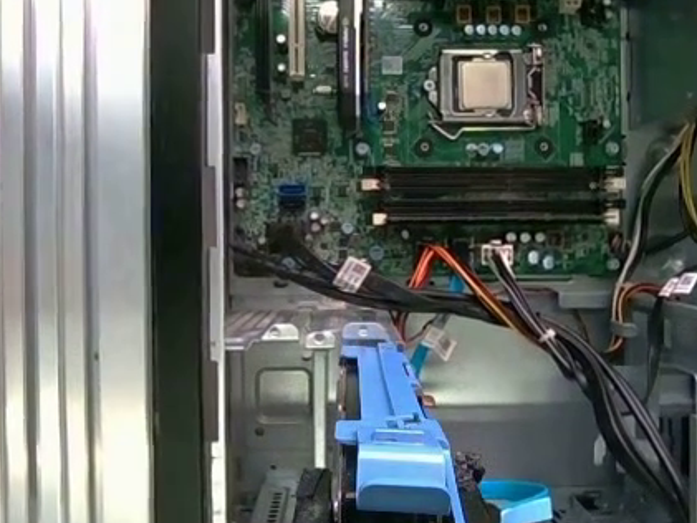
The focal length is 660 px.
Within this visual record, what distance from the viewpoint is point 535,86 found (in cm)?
40.2

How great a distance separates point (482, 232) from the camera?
0.40 m

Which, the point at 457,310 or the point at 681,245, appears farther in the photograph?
the point at 681,245

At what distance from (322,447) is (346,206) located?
0.511ft

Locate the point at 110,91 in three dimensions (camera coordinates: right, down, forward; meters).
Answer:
(-0.155, -0.111, 0.422)

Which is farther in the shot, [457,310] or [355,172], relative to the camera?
[355,172]

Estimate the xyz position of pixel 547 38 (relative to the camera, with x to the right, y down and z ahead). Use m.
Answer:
(0.124, -0.139, 0.404)

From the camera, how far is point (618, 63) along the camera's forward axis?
405 mm

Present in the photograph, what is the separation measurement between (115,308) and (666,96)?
360 mm

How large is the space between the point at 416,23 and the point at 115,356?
28.6 centimetres

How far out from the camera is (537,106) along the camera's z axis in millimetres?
401

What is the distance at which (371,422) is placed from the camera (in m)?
0.16

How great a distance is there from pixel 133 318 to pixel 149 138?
0.21 m

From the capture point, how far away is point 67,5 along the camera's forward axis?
0.42 m

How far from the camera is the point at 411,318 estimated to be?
374 mm

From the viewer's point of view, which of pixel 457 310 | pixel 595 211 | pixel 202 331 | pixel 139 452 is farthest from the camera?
pixel 139 452

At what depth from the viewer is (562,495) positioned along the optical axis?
1.404 ft

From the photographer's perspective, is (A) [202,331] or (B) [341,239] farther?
(B) [341,239]

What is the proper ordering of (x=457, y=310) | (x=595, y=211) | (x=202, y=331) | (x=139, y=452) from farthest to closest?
(x=139, y=452) > (x=595, y=211) > (x=457, y=310) > (x=202, y=331)

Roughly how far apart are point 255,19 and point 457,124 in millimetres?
141

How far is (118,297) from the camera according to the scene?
426mm

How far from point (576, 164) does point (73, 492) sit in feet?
1.26

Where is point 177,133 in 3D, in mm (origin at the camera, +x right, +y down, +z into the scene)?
(-65, -49, 249)
